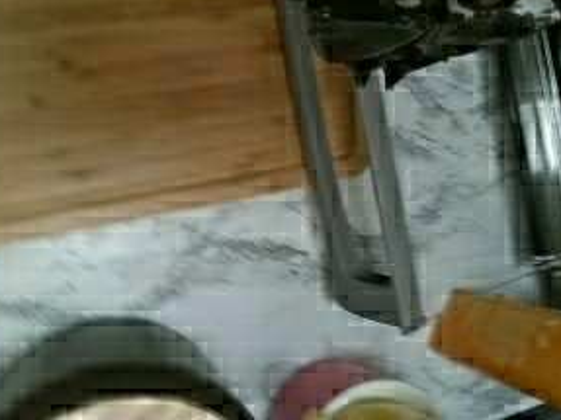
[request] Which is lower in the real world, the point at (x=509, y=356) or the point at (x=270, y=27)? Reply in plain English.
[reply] It's the point at (x=270, y=27).
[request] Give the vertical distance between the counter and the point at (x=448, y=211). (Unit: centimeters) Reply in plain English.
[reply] It's 0.0 cm up.
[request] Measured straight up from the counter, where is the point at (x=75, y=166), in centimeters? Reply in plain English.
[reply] It's 1.6 cm up.
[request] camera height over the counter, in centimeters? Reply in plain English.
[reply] It's 42.7 cm up.
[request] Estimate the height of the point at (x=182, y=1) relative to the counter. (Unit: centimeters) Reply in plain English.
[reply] Its height is 1.6 cm.
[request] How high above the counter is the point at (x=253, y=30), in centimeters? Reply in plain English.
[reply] It's 1.6 cm up.
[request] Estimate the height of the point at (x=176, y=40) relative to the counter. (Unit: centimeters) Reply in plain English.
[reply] It's 1.6 cm up.
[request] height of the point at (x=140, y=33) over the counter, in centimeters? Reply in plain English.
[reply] Its height is 1.6 cm.
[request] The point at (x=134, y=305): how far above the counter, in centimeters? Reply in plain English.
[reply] Its height is 0.0 cm.
